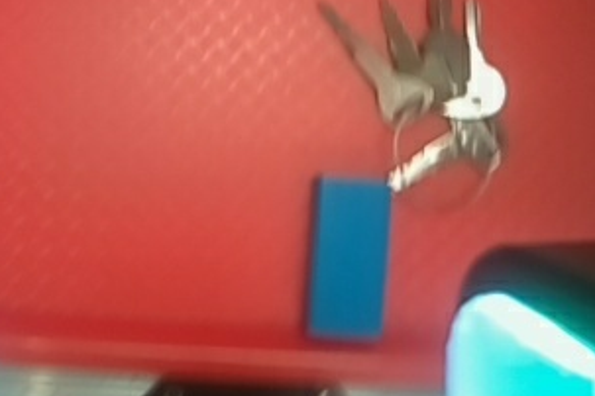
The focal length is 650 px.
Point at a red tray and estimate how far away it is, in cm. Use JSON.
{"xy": [36, 108], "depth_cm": 27.1}
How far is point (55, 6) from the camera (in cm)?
27.5
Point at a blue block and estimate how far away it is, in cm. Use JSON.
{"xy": [350, 206], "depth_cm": 25.5}
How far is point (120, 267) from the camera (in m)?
0.266
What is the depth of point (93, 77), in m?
0.272
